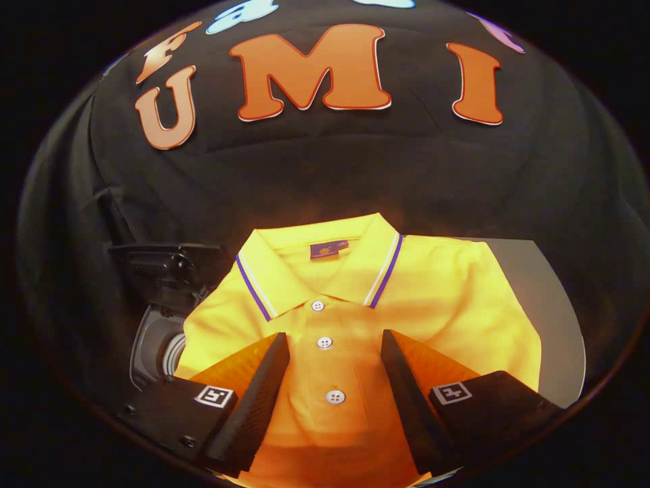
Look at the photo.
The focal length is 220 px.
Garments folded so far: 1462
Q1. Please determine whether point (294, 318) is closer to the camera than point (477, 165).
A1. Yes

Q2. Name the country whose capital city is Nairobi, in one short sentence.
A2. Nairobi is the capital of Kenya.

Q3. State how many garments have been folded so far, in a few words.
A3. 1462 garments

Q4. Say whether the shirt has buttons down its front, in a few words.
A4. Yes, it has buttons.

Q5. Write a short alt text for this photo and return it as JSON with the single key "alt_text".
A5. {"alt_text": "A yellow polo shirt with a striped collar lies between two black gripper fingers, with colourful letters on a black cloth behind it."}

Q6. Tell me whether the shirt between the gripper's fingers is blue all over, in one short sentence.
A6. No, the shirt is yellow.

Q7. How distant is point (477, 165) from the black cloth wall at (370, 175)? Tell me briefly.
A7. My estimate is 32.6cm.

